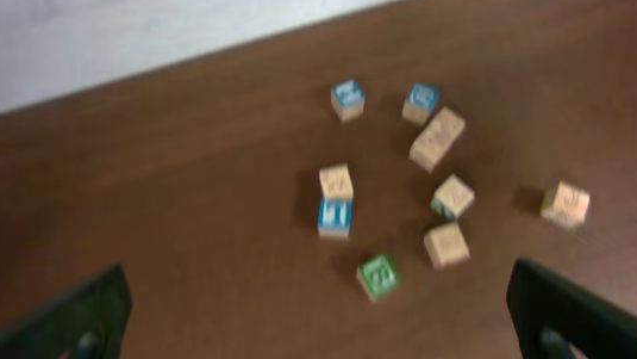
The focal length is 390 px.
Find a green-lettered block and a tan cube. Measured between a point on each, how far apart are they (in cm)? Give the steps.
Green-lettered block: at (376, 274), depth ≈ 36.3 cm
Tan cube: at (567, 199), depth ≈ 38.9 cm
Offset in the image plane ≈ 20.8 cm
Depth offset = 38.9 - 36.3 = 2.6 cm
Distance = √(offset in the image plane² + depth offset²) = √(20.8² + 2.6²) = 21.0 cm
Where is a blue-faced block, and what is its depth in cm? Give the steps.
Position in the image: (335, 215)
Edge pixels: (332, 236), (336, 201)
Span in pixels = √((336 - 332)² + (236 - 201)²) = 35 px
Real span ≈ 3.7 cm
Depth = focal length · real span / span in pixels = 390 · 3.7 / 35 = 41.2 cm
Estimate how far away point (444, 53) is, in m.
0.515
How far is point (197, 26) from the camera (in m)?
0.485
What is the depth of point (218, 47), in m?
0.524
